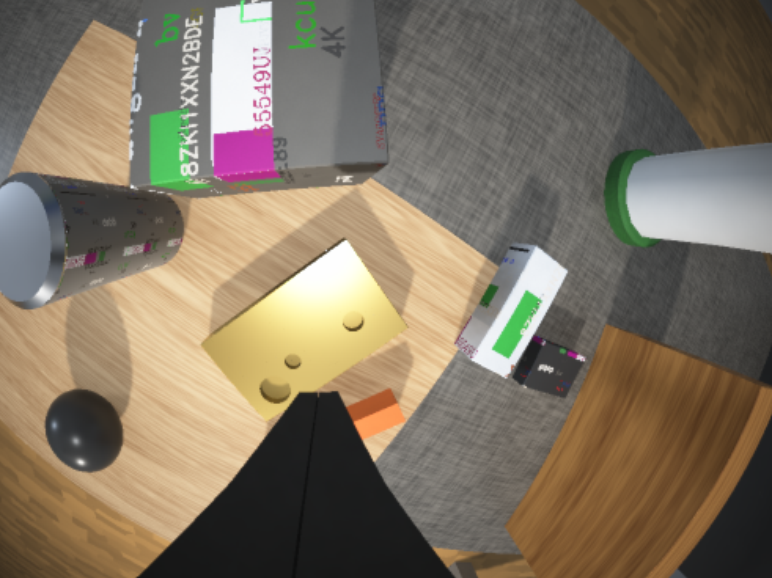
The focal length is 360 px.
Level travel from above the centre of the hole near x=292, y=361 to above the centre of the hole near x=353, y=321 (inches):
1.9
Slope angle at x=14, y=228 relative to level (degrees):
0
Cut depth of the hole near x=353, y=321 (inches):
0.3
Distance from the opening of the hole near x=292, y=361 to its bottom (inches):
0.2
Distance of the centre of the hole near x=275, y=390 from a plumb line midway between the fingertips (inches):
2.1
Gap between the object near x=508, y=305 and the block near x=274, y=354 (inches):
1.8
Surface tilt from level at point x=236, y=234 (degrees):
0
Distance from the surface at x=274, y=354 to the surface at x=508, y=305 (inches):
6.1
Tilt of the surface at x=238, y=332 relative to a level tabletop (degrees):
1
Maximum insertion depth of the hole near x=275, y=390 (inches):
0.3
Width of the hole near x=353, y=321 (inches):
0.5
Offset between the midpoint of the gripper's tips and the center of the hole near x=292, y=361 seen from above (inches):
1.2
